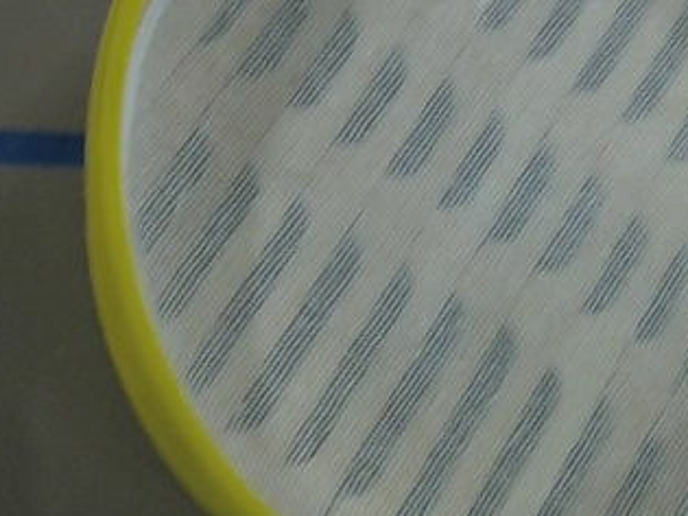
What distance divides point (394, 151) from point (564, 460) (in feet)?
0.30

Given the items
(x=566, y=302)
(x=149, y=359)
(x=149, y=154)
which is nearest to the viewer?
(x=149, y=359)

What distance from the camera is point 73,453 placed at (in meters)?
0.26

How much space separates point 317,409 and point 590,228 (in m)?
0.09

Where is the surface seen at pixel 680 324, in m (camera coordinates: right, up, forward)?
(0.090, -0.018, 0.277)

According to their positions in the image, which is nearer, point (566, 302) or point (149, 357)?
point (149, 357)

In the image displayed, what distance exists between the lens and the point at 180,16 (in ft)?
0.82

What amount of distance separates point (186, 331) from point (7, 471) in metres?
0.06

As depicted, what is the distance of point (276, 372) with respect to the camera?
0.25 metres

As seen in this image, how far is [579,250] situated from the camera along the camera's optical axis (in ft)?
0.90

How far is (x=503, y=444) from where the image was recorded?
25.9 cm

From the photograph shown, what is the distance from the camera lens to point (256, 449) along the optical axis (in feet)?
0.80

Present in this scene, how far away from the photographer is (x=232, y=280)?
250mm

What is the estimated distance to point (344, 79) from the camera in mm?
266

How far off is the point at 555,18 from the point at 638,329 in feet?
0.29

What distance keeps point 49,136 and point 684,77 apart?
0.18 meters

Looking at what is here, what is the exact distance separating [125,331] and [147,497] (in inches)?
2.95

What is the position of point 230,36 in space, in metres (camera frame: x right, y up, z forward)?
(-0.029, 0.057, 0.259)

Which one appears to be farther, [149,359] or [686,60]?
[686,60]

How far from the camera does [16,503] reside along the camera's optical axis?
0.26 m

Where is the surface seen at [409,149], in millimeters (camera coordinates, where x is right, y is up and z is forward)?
(17, 28, 268)

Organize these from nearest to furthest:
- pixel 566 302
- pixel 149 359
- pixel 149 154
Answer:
1. pixel 149 359
2. pixel 149 154
3. pixel 566 302
